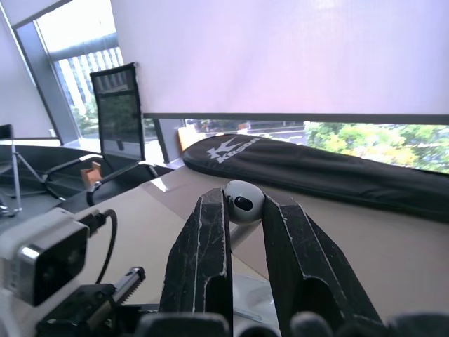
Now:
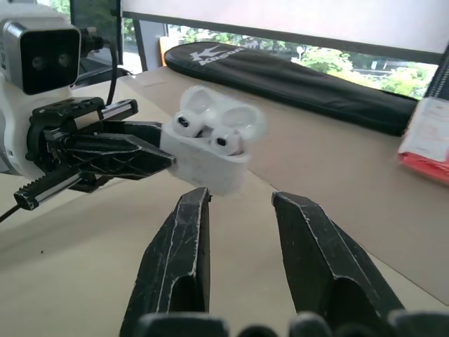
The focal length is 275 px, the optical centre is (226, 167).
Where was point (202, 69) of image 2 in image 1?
[220, 167]
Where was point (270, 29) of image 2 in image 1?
[281, 110]
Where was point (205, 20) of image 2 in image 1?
[220, 111]
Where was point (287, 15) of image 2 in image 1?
[296, 97]
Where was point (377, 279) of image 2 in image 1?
on the gripper
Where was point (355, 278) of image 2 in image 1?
on the gripper
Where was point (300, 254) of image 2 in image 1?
on the gripper
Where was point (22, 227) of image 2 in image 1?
out of view
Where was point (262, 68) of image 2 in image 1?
[282, 159]
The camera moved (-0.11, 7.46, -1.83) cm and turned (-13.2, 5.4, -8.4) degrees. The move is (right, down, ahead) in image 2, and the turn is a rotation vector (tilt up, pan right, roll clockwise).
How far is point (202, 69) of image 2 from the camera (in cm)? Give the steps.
Match in image 1: (220, 167)
Lens distortion: small
With the camera's turn undone = (220, 167) rotated by (13.2, -5.4, 8.4) degrees = (198, 100)
Shift in y = 100 - 69 = 31 px
Pixels from centre = 100 - 167 = -67 px
Depth = (focal length · move down - pixels from centre · move ahead) / shift = (275 · 7.46 - (-67) · (-1.83)) / 31 = (2051.5 - 122.61) / 31 = 1928.89 / 31 = 62.2 cm
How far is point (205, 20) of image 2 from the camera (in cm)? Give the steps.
Match in image 1: (220, 111)
Lens distortion: small
With the camera's turn undone = (220, 111) rotated by (13.2, -5.4, 8.4) degrees = (206, 38)
Shift in y = 38 - 20 = 18 px
Pixels from centre = 38 - 167 = -129 px
Depth = (focal length · move down - pixels from centre · move ahead) / shift = (275 · 7.46 - (-129) · (-1.83)) / 18 = (2051.5 - 236.07) / 18 = 1815.43 / 18 = 100.9 cm
